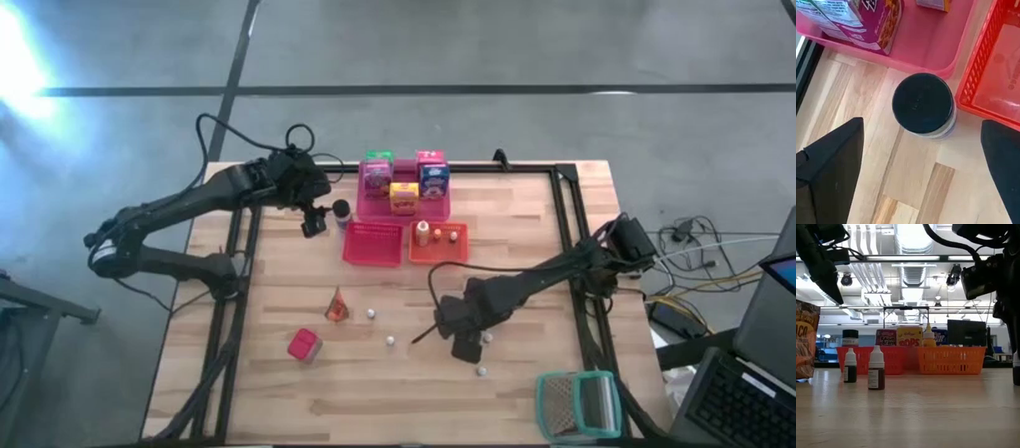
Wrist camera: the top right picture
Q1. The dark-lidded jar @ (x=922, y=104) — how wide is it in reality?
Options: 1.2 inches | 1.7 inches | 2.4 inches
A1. 1.7 inches

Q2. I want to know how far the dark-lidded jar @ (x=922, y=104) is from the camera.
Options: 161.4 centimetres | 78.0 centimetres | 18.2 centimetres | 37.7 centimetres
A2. 18.2 centimetres

